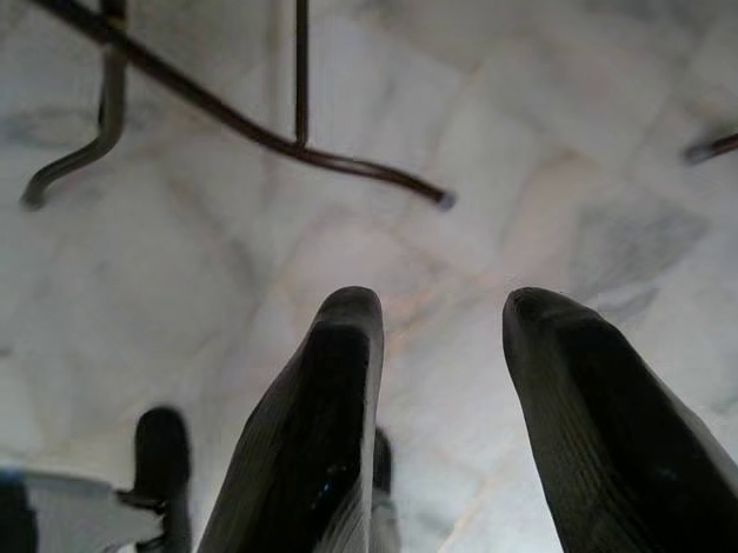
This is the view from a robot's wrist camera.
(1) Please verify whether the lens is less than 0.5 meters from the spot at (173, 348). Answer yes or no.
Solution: no
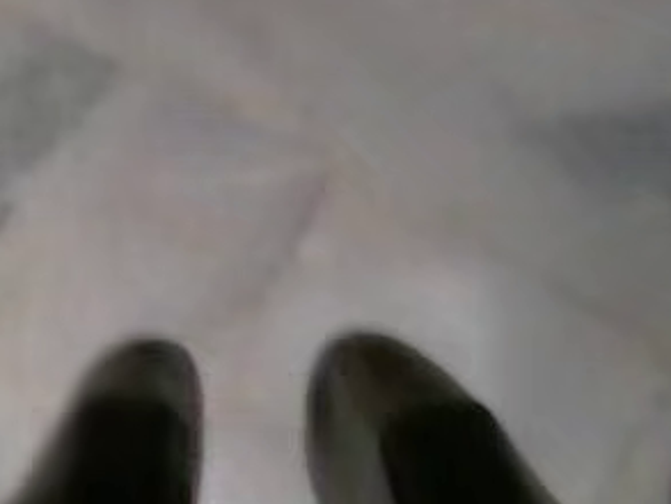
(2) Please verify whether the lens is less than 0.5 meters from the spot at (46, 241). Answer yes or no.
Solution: no
